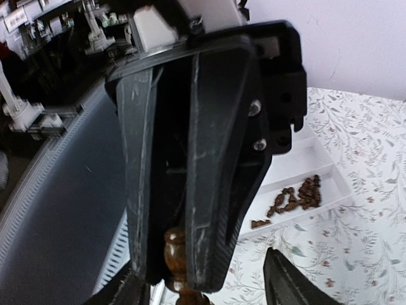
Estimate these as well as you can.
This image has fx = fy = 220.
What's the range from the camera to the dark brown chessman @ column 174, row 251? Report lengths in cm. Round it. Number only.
6
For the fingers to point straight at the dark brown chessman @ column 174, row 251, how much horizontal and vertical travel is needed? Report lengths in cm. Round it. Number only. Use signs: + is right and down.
[-1, -4]
